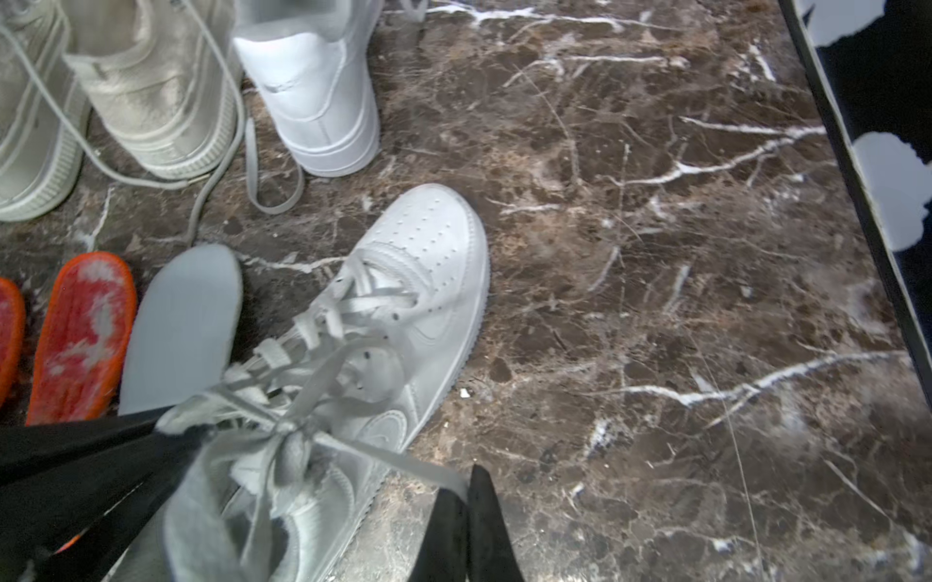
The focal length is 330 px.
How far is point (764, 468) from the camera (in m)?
0.22
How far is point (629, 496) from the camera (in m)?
0.22
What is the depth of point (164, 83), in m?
0.24
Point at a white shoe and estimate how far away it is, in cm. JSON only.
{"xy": [141, 59], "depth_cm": 22.6}
